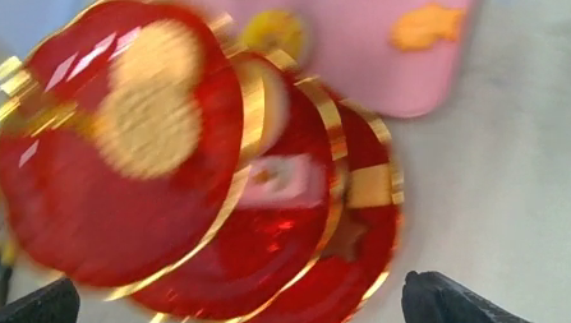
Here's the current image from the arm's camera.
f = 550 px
- camera depth of pixel (105, 161) (meters): 0.290
- nearer the camera, pixel (54, 169) or pixel (526, 100): pixel (54, 169)
- pixel (355, 32)/pixel (175, 263) closer to camera: pixel (175, 263)
- pixel (346, 127) camera distance (meters): 0.470
- measured depth of pixel (123, 4) (meters): 0.300
- spatial distance pixel (346, 127) to pixel (105, 161) (meters): 0.235
- pixel (175, 263) to pixel (123, 4) straight line (meters): 0.147
